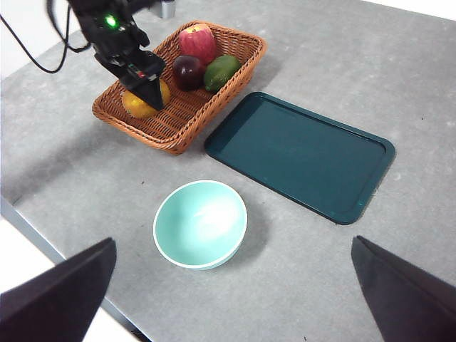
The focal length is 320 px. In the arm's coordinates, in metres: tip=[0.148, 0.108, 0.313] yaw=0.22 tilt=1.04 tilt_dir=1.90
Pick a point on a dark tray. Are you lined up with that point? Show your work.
Dark tray: pixel (299, 153)
Spot straight below the gripper: below the picture
Offset right in the picture ≈ 0.056 m
Offset up in the picture ≈ 0.279 m
Picture right, in the arm's axes = (cos(yaw), sin(yaw)) = (cos(0.22), sin(0.22)) = (0.976, 0.218)
Picture up, in the arm's axes = (-sin(yaw), cos(yaw)) = (-0.218, 0.976)
Move = offset right * picture right + offset up * picture up = 0.056 * (0.976, 0.218) + 0.279 * (-0.218, 0.976) = (-0.006, 0.285) m
Goal = tip + move = (0.148, 0.108) + (-0.006, 0.285) = (0.142, 0.393) m
Length of the move = sqrt((-0.006)^2 + 0.285^2) = 0.285 m
Lined up (within 0.02 m)? 0.285 >= 0.02, so no
